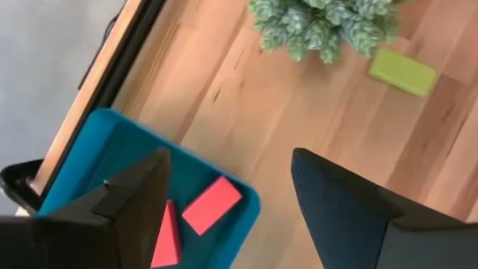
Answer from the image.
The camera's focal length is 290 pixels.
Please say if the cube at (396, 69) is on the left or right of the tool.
Right.
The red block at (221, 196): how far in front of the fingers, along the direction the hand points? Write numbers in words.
Fifteen centimetres.
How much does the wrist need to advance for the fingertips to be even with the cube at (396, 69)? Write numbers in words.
Twenty-one centimetres.
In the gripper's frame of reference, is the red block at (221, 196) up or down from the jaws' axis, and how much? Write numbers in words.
Down: thirteen centimetres.
